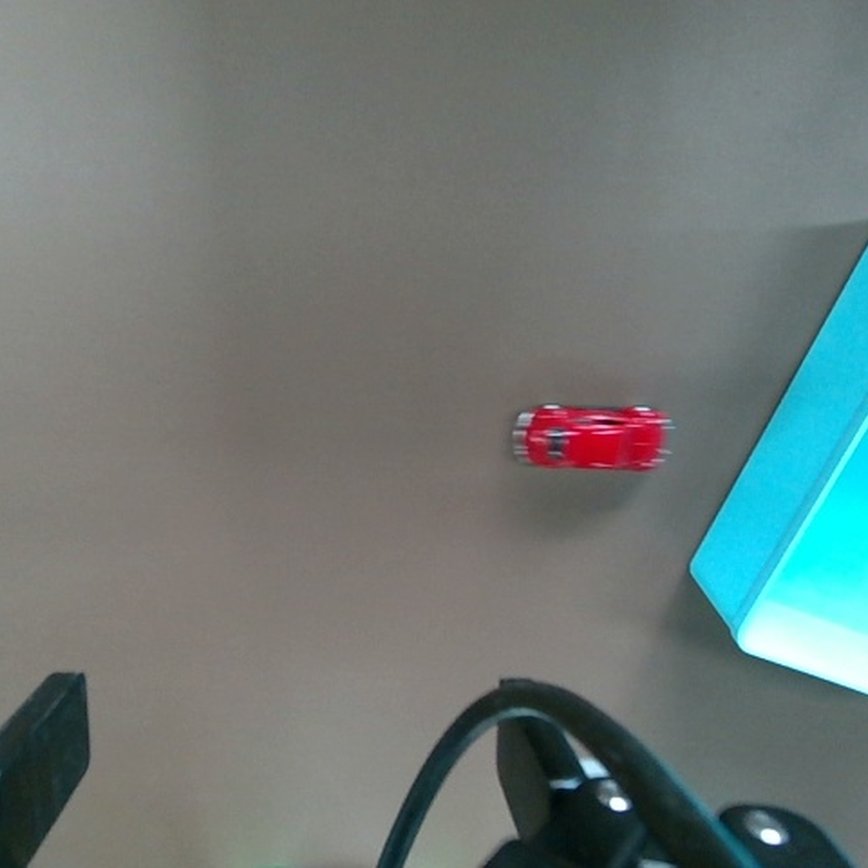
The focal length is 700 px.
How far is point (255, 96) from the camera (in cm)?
45.2
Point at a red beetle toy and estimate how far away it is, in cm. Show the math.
Position in the image: (592, 438)
Edges: (512, 436), (666, 440)
Apparent span = sqrt((666 - 512)^2 + (440 - 436)^2) = 154 px
Actual span: about 10.6 cm
Distance = focal length * actual span / apparent span = 700 * 10.6 / 154 = 48.2 cm
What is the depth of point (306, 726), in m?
0.585
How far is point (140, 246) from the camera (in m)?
0.478
